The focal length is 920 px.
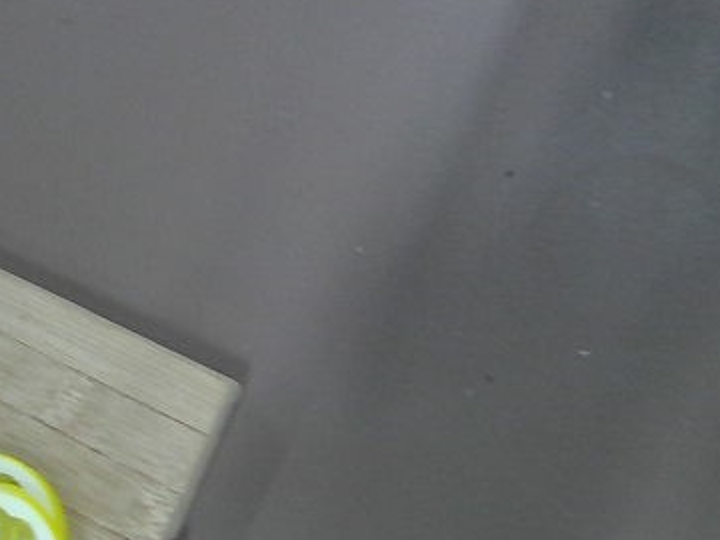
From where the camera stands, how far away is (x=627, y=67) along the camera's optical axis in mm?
339

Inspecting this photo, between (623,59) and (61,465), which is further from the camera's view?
(623,59)

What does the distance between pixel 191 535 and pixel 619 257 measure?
0.592 ft

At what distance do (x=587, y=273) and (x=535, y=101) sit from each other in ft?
0.214

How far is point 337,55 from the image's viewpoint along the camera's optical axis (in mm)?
352

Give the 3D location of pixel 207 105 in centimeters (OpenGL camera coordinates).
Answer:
(-5.9, 6.3, -35.5)

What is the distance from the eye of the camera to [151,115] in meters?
0.357

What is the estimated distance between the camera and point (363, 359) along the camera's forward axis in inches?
13.02

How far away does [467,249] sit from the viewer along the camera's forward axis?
0.334 meters

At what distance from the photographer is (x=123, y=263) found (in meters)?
0.347

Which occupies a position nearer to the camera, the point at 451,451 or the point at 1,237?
the point at 451,451

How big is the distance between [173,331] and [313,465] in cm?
7.2

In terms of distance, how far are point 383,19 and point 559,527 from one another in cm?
19.4

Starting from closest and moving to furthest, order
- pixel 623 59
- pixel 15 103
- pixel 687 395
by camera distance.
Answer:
pixel 687 395, pixel 623 59, pixel 15 103

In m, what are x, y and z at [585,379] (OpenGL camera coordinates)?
(0.077, -0.038, -0.321)

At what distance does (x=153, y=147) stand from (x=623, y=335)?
186mm

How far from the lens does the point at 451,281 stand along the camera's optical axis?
1.090ft

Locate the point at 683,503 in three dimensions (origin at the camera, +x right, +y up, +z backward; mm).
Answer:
(107, -78, -310)

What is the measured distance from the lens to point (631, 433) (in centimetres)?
31.6

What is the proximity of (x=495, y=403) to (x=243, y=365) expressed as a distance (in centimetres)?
9.1

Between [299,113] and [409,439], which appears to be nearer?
[409,439]

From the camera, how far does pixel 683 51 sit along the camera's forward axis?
338 millimetres

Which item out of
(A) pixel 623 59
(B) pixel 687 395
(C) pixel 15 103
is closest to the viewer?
(B) pixel 687 395
